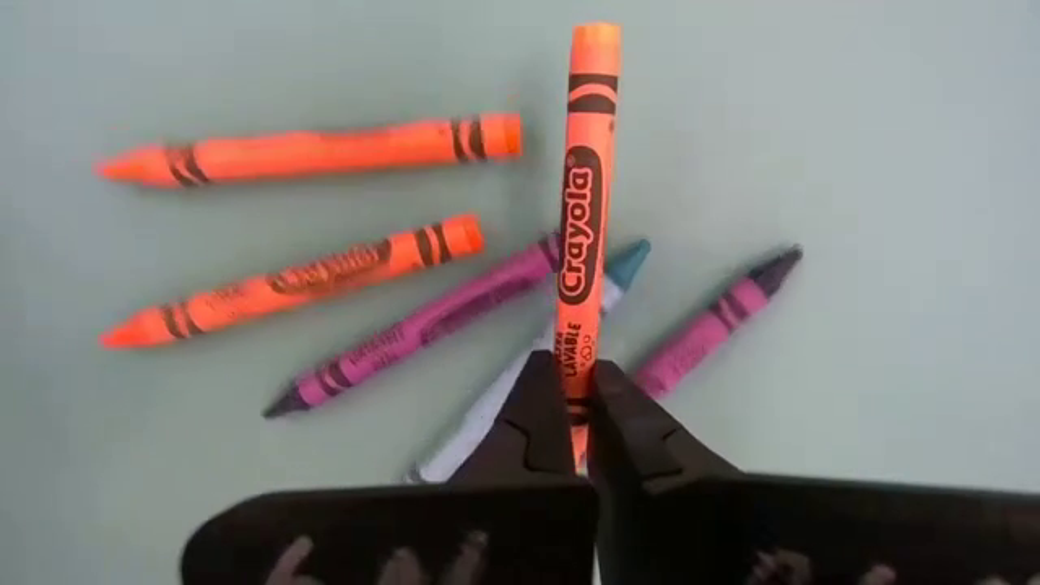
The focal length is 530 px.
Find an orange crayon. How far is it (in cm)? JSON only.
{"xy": [381, 260], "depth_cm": 11.5}
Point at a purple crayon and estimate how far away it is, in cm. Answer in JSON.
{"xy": [522, 273], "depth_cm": 11.8}
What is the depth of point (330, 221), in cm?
11.8
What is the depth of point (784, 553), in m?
0.039
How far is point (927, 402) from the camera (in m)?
0.131
